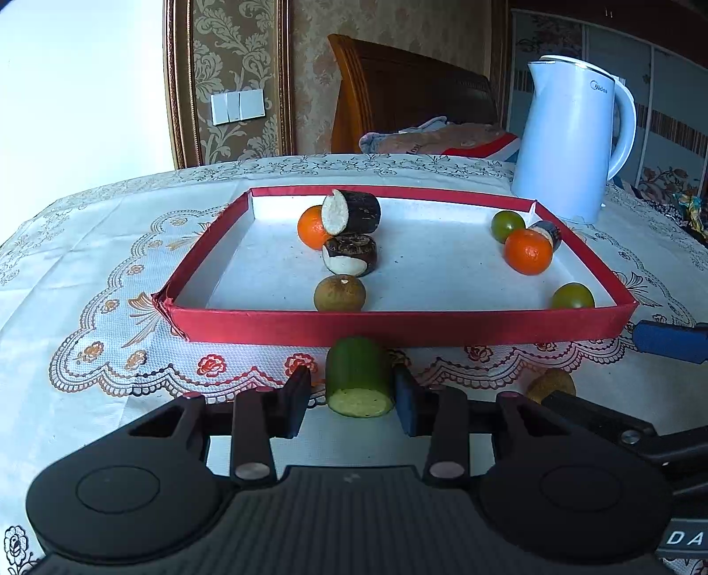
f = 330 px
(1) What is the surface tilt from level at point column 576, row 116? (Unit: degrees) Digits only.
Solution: 86
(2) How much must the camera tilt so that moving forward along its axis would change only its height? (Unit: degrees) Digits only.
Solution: 54
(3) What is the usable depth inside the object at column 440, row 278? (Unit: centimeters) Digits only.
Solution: 3
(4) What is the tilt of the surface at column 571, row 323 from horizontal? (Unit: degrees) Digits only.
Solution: 81
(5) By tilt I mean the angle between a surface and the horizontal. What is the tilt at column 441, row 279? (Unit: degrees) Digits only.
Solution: 1
